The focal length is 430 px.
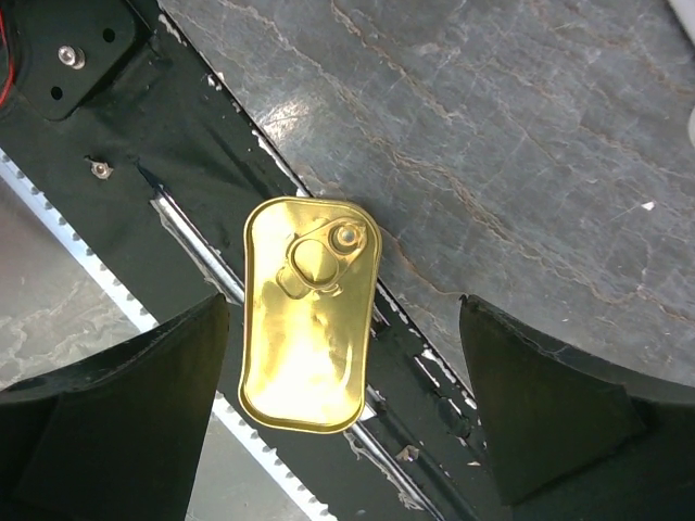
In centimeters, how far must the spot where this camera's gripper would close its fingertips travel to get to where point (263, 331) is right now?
4.8

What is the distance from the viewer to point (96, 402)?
0.233 feet

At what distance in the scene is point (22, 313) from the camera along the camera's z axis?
249 millimetres

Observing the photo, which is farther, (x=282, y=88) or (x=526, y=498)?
(x=282, y=88)

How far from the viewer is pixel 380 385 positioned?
0.238m

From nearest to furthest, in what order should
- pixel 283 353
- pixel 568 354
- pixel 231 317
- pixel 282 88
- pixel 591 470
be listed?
pixel 591 470
pixel 568 354
pixel 283 353
pixel 282 88
pixel 231 317

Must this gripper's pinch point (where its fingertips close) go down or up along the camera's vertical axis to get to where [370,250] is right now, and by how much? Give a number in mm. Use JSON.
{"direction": "up", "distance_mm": 21}

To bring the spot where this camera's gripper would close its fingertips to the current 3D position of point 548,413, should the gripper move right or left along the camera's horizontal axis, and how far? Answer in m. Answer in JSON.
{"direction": "right", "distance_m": 0.042}

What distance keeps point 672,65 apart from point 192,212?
0.769 ft

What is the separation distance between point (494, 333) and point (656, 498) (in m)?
0.057

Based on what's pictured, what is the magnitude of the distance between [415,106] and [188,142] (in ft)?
0.376

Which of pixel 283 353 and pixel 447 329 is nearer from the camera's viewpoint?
pixel 283 353

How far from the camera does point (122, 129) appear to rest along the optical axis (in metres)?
0.215

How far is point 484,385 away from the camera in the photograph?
0.123 metres

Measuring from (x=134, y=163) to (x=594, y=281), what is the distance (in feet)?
0.794

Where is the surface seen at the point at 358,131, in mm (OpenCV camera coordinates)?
(6, -63, 206)

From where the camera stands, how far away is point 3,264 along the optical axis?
0.243 metres

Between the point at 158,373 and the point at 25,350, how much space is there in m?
0.224

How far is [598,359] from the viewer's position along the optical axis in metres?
0.091

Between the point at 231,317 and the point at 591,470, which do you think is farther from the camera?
the point at 231,317

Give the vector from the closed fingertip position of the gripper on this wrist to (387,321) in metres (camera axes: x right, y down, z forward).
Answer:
(0.023, 0.015, 0.079)

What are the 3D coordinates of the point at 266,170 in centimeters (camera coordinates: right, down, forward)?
(-4.1, -4.6, 21.5)

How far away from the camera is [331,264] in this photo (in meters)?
0.171

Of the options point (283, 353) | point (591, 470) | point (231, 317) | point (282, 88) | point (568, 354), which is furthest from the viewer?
point (231, 317)

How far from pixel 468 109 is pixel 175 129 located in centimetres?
14.5

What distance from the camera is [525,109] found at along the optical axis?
0.195 metres

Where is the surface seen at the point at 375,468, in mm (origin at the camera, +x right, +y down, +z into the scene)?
(16, 121, 247)
